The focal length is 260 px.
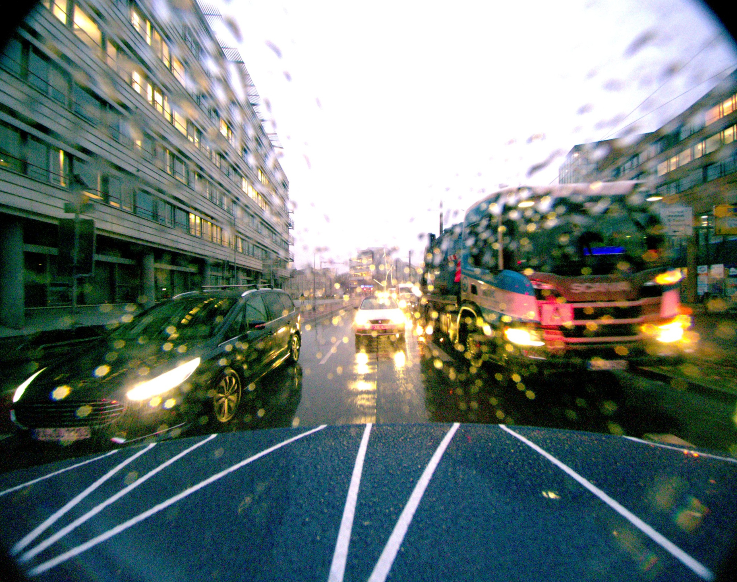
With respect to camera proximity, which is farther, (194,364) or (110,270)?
(110,270)

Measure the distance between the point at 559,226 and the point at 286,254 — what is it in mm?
43210

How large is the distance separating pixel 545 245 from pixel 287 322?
552 cm

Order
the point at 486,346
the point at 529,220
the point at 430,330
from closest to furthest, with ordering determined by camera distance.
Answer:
the point at 529,220, the point at 486,346, the point at 430,330

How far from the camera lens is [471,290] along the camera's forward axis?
4.67 m

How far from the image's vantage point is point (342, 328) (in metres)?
12.5

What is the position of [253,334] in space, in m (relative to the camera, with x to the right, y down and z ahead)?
(-1.68, 0.59, 3.75)

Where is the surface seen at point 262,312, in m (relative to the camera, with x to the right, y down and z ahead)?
(-1.87, 0.32, 4.50)

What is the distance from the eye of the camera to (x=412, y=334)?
997 cm

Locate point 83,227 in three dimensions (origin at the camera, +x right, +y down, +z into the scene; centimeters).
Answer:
(-968, -224, 874)

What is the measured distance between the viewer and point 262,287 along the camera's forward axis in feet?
118

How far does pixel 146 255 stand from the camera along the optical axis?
14.8 meters

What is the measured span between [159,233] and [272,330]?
15.0 metres

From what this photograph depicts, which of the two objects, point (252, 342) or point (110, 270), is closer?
point (252, 342)

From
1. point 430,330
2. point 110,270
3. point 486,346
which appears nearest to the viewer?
point 486,346

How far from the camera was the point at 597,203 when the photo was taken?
11.4ft

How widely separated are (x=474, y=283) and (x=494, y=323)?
0.91 meters

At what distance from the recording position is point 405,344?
27.0ft

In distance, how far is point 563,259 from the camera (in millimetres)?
4354

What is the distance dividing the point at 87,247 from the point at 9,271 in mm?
2914

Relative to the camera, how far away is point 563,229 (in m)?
5.20

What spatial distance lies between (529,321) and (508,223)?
1.38 metres

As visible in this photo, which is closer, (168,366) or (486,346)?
(168,366)
